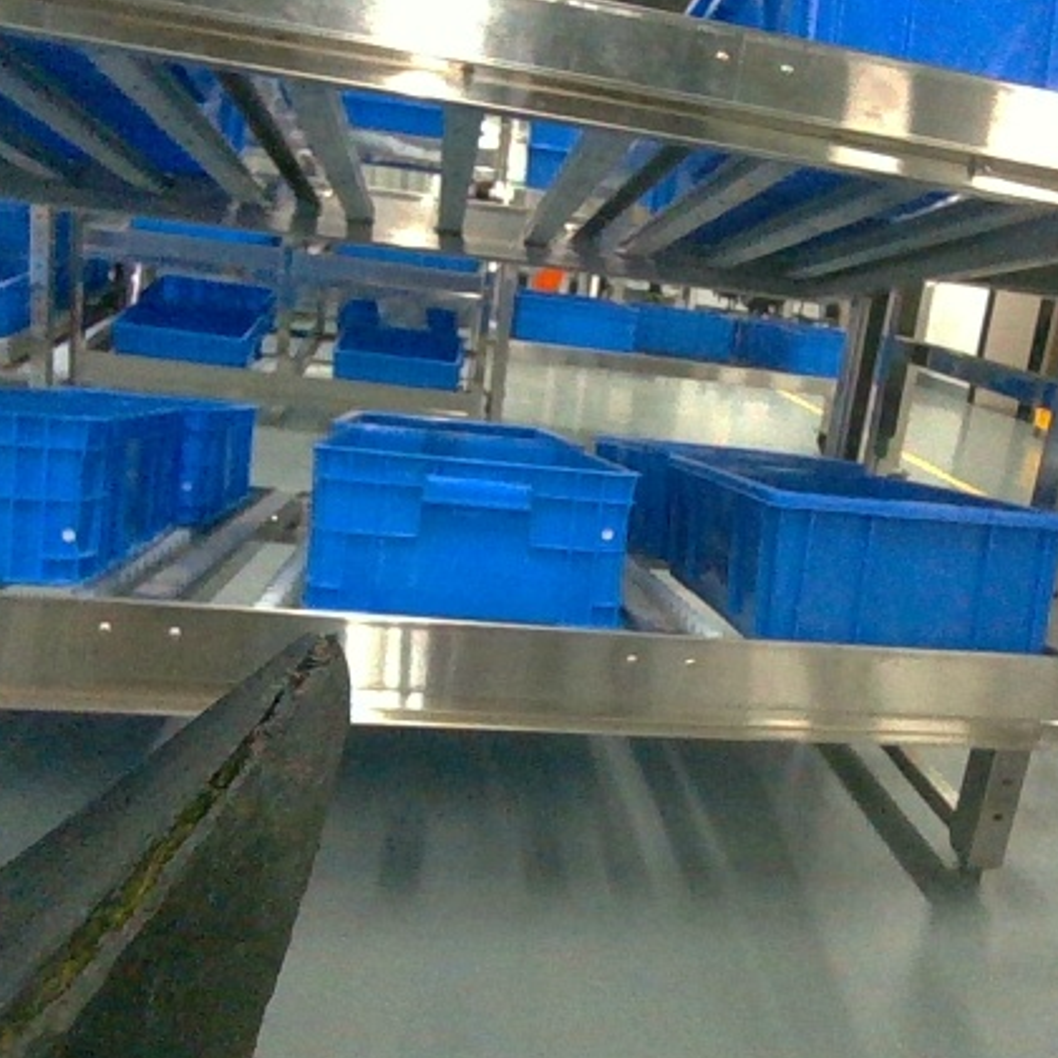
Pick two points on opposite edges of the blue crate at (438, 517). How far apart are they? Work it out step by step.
Actual span ≈ 29.8 cm
Edge pixels: (314, 509), (626, 531)
Apparent span = √((626 − 314)² + (531 − 509)²) = 313 px
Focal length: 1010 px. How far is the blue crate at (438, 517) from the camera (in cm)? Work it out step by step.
Distance from the camera = focal length × actual span / apparent span = 1010 × 29.8 / 313 = 96.2 cm
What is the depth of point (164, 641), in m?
0.874
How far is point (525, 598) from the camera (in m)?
1.003
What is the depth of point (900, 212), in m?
1.268
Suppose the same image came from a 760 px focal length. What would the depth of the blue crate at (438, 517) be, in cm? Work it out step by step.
Distance from the camera = focal length × actual span / apparent span = 760 × 29.8 / 313 = 72.4 cm
